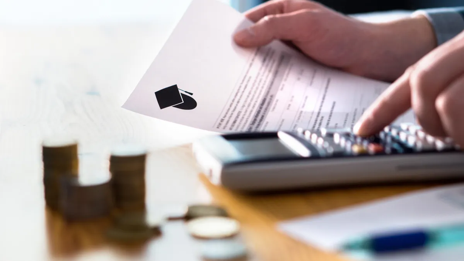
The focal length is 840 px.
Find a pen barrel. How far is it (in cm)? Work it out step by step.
Position in the image: (399, 241)
Edges: (370, 245), (429, 237)
Apparent span = √((429 - 370)² + (245 - 237)²) = 60 px
Actual span ≈ 2.5 cm
Distance = focal length × actual span / apparent span = 840 × 2.5 / 60 = 35.0 cm
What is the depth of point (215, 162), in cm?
45.6
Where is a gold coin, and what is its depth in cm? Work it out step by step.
Position in the image: (213, 227)
Edges: (187, 227), (239, 227)
Apparent span = 239 - 187 = 52 px
Actual span ≈ 2.5 cm
Distance = focal length × actual span / apparent span = 840 × 2.5 / 52 = 40.4 cm
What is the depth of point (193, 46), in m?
0.675
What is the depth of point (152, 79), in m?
0.639
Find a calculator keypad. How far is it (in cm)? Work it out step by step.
Position in the image: (377, 141)
Edges: (296, 134), (459, 148)
Apparent span = √((459 - 296)² + (148 - 134)²) = 164 px
Actual span ≈ 9.5 cm
Distance = focal length × actual span / apparent span = 840 × 9.5 / 164 = 48.7 cm
